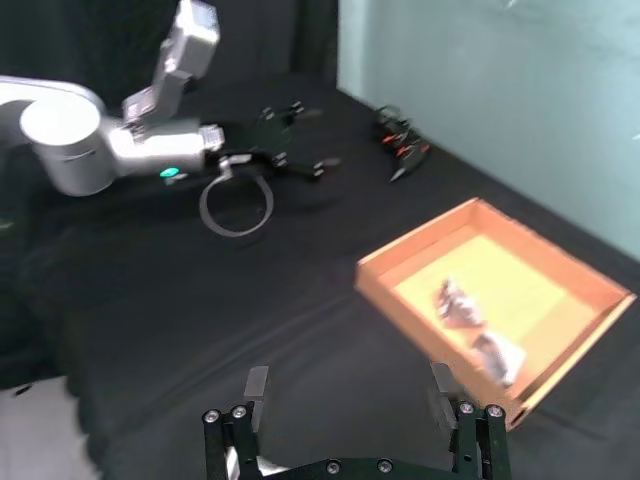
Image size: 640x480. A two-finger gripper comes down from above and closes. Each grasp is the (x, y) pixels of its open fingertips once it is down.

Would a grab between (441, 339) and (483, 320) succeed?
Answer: No

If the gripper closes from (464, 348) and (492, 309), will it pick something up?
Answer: No

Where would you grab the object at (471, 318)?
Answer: [[428, 303], [492, 314]]

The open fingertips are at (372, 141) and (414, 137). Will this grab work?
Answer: Yes

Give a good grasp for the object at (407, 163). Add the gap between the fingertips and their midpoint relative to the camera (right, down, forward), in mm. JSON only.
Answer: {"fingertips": [[379, 144], [427, 141]], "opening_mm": 85, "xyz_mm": [139, -160, 644]}

